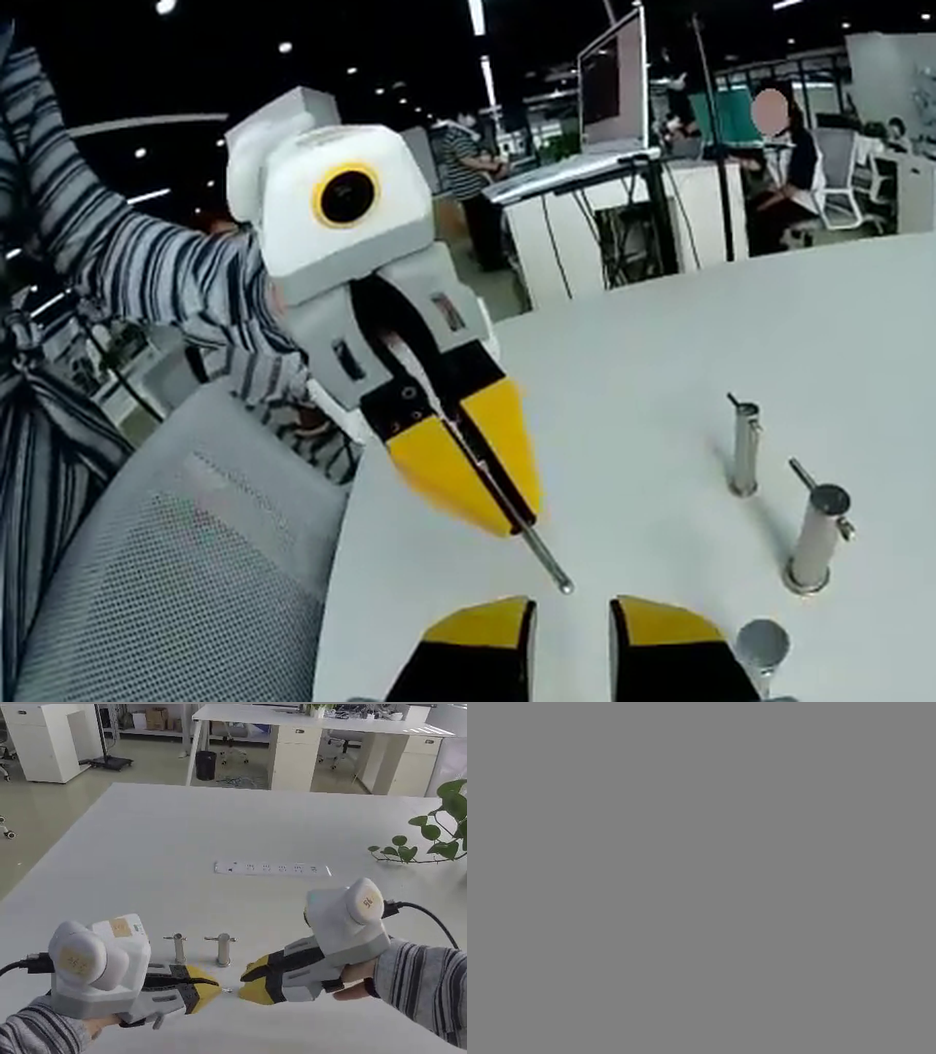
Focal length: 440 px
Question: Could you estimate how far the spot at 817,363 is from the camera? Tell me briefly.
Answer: I'd say 29.1 cm.

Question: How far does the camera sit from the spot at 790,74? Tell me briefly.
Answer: The depth is 324.4 cm.

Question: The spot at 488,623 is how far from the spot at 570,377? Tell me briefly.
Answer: I'd say 33.4 cm.

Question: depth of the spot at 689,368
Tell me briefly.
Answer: Roughly 35.3 cm.

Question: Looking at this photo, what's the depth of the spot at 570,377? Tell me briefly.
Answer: Roughly 40.5 cm from the viewpoint.

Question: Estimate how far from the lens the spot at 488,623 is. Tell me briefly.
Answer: Around 8.7 cm.

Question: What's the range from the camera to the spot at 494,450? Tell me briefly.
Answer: I'd estimate 13.8 cm.

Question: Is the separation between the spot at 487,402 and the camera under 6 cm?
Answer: No.

